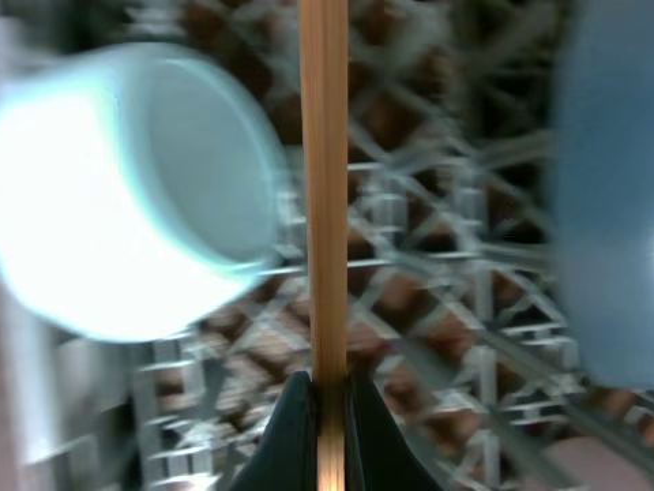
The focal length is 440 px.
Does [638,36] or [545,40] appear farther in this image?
[545,40]

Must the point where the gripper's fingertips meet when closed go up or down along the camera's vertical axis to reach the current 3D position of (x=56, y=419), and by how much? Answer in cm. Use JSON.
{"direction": "down", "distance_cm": 3.2}

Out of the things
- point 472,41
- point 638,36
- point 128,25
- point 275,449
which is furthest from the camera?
point 472,41

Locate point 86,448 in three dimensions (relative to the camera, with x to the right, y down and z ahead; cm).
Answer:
(-10.3, 8.6, 19.0)

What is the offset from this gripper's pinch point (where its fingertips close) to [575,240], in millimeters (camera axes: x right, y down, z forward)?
(82, -36, 51)

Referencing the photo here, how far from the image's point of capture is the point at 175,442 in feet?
0.83

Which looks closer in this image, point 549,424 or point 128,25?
point 128,25

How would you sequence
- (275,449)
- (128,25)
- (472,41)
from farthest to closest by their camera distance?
(472,41) > (128,25) > (275,449)

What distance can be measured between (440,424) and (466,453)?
25mm

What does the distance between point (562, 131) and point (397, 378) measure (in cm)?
18.0

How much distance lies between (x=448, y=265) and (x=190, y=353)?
15.8 cm

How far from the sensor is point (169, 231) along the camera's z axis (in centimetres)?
14.3

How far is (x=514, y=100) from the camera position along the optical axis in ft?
0.85

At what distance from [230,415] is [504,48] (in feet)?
0.88

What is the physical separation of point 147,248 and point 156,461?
0.558 ft

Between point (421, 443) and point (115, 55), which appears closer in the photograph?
point (115, 55)

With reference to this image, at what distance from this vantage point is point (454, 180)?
10.16 inches

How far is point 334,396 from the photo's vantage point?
3.53 inches

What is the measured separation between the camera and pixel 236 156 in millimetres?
182

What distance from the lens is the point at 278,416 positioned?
0.252 feet

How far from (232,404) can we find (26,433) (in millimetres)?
115

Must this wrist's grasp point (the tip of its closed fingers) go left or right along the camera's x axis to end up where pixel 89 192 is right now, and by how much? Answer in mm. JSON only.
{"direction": "left", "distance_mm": 72}

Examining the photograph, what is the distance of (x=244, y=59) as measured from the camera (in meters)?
0.24

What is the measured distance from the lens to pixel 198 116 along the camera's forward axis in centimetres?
16.6

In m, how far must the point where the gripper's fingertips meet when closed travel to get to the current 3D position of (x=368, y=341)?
0.18

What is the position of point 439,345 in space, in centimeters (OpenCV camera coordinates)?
(6.9, 6.1, 27.0)

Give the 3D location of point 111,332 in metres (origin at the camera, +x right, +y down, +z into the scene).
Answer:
(-0.075, 0.030, 0.155)
